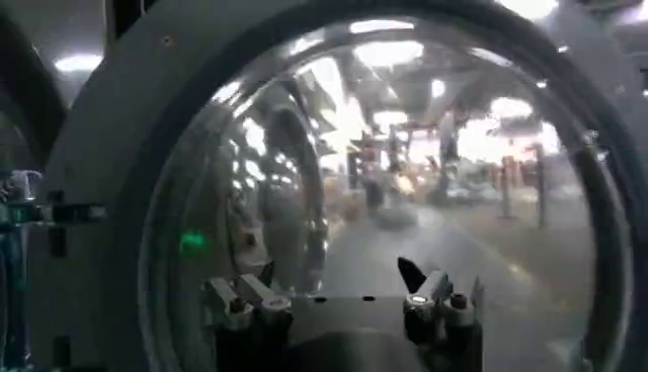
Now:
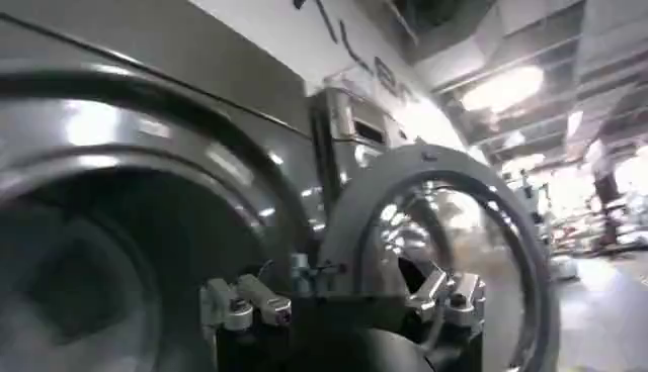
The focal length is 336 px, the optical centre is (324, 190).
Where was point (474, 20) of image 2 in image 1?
out of view
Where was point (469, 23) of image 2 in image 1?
out of view
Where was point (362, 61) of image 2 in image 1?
out of view
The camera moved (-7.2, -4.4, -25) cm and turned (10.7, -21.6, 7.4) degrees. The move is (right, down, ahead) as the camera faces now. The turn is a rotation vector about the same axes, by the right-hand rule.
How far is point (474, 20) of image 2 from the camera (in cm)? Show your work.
Same point in image 1: out of view, so can't triangulate
Estimated depth ≈ 544.5 cm
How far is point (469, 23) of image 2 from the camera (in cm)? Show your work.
Same point in image 1: out of view, so can't triangulate
Estimated depth ≈ 549.3 cm
